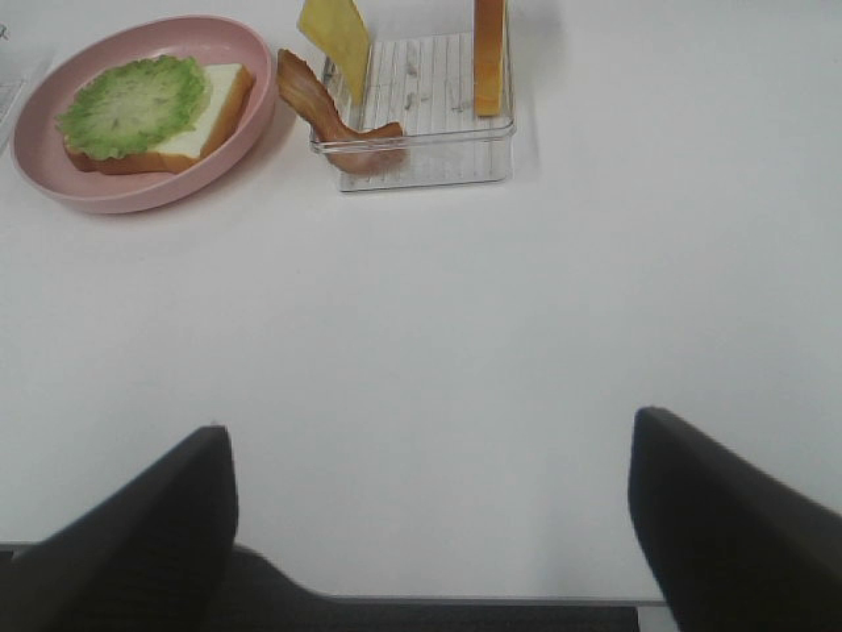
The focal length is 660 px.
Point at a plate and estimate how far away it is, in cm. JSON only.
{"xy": [215, 40], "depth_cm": 56.1}
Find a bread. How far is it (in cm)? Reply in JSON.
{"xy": [182, 150], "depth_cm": 47.1}
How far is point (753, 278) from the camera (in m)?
0.378
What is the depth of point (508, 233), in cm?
42.1
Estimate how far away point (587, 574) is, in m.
0.302
